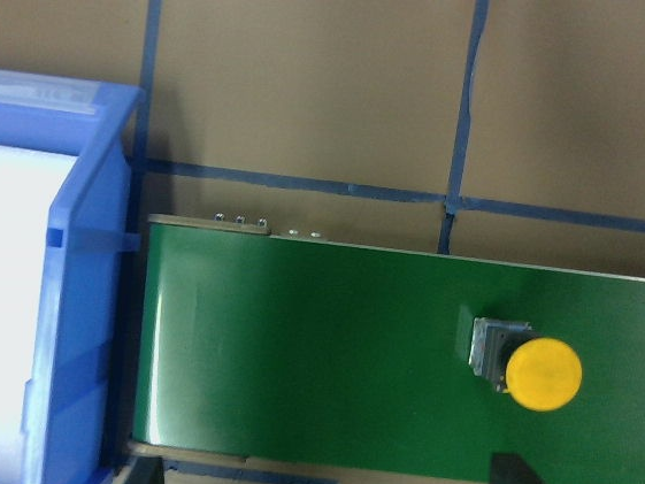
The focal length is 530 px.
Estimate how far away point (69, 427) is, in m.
0.337
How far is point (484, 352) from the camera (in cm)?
33.3
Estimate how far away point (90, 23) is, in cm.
40.9
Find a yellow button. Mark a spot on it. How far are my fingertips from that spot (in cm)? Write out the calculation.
Where the fingertips would meet: at (322, 469), depth: about 16.0 cm
Yellow button: at (545, 368), depth: about 29.1 cm
Ahead = object depth - fingertip depth = 29.1 - 16.0 = 13.1 cm
Right of the fingertips: about 13.2 cm
Down from the fingertips: about -0.8 cm
Total distance = sqrt(ahead^2 + right^2 + down^2) = sqrt(13.1^2 + 13.2^2 + (-0.8)^2) = 18.6 cm
